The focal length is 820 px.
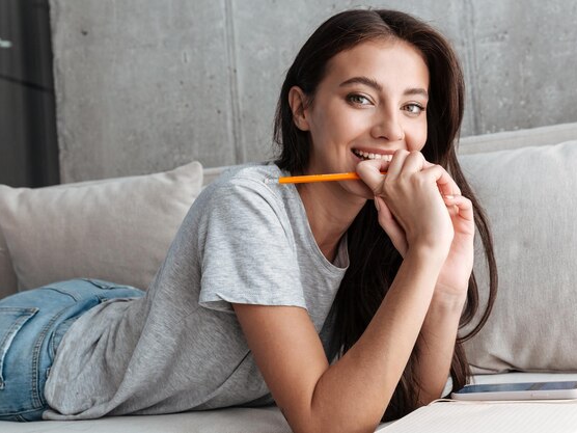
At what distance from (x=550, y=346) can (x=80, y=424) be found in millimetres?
925

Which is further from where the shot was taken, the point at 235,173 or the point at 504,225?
the point at 504,225

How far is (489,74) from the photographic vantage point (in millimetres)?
2471

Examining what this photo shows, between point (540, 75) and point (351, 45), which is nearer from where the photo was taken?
point (351, 45)

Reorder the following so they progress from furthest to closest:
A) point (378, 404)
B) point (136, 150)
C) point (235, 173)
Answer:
point (136, 150)
point (235, 173)
point (378, 404)

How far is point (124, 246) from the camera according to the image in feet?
7.15

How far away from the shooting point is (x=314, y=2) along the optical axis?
8.86 feet

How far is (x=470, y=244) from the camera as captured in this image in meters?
1.41

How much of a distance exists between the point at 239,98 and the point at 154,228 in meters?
0.83

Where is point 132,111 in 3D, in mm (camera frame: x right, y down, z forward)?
(-576, -387, 3025)

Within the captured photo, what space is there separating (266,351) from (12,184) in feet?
7.64

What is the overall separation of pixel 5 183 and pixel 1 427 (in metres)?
1.87

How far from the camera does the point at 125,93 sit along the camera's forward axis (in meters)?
3.04

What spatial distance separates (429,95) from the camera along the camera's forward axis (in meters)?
1.59

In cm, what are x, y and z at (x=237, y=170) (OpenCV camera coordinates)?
(-9, -8, 143)

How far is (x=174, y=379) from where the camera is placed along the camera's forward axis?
4.93 ft

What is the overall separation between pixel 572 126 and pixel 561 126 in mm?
27

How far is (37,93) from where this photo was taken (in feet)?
10.8

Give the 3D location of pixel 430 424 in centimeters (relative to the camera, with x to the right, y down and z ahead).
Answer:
(18, 26, 104)

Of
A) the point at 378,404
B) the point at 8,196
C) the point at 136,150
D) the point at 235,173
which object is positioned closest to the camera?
the point at 378,404

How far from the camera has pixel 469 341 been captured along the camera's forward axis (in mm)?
1727

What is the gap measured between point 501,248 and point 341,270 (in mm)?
403
